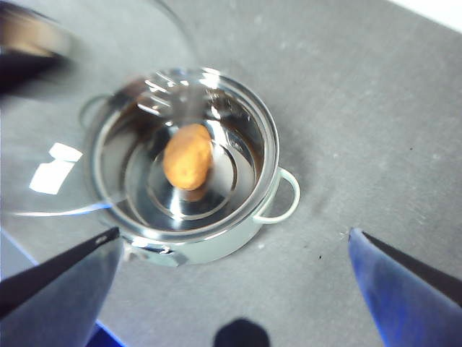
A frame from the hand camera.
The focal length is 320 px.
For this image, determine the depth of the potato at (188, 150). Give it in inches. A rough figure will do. 17in
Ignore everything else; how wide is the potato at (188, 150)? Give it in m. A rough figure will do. 0.06m
